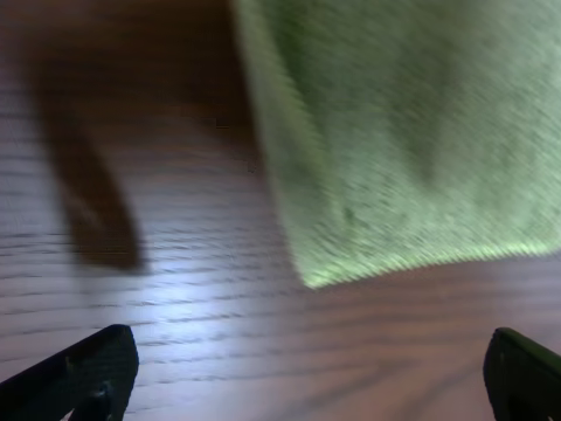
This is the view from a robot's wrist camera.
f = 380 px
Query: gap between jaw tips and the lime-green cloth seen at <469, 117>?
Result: Approximately 9.0 cm
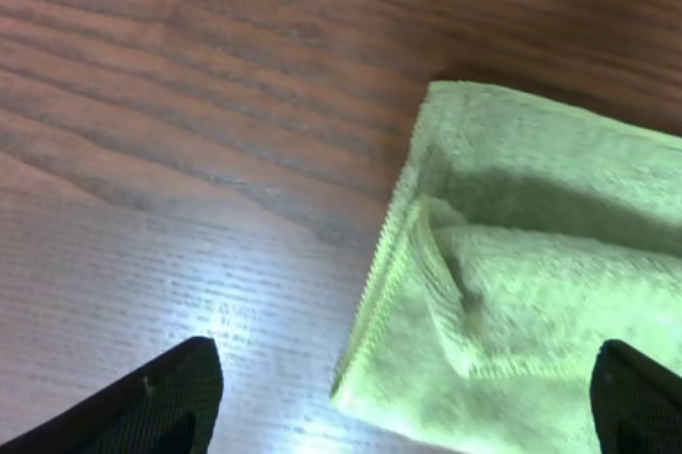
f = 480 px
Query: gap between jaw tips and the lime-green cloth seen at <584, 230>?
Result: Approximately 11.8 cm
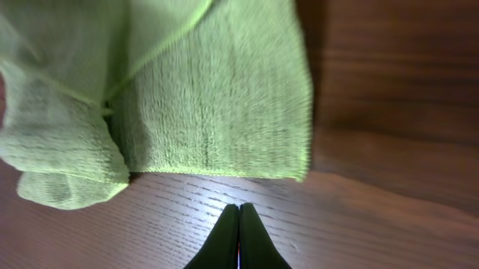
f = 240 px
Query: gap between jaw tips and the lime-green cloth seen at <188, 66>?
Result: Approximately 10.2 cm
